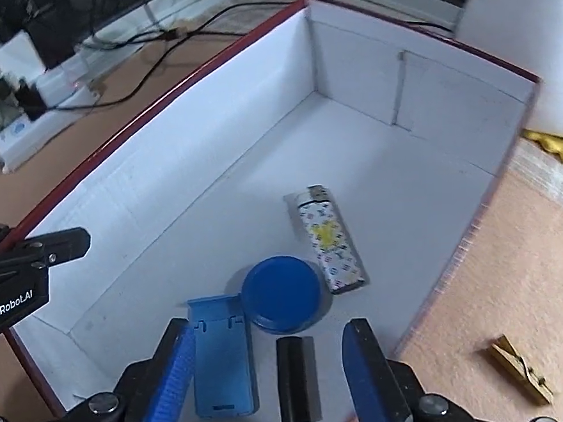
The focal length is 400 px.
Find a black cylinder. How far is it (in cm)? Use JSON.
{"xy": [298, 381], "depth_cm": 21.0}
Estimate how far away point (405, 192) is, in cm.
28.4
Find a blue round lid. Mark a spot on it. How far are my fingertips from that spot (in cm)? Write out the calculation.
Where the fingertips would meet: at (270, 335), depth ≈ 12.9 cm
Blue round lid: at (280, 295), depth ≈ 24.0 cm
Ahead = object depth − fingertip depth = 24.0 − 12.9 = 11.1 cm
Right of the fingertips ≈ 0.7 cm
Down from the fingertips ≈ 0.5 cm
Distance = √(ahead² + right² + down²) = √(11.1² + 0.7² + 0.5²) = 11.1 cm
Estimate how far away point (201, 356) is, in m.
0.234
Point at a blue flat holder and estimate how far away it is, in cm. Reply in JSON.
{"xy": [221, 371], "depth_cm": 22.7}
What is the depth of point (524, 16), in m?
0.229
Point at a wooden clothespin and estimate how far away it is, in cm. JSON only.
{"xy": [520, 369], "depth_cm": 19.3}
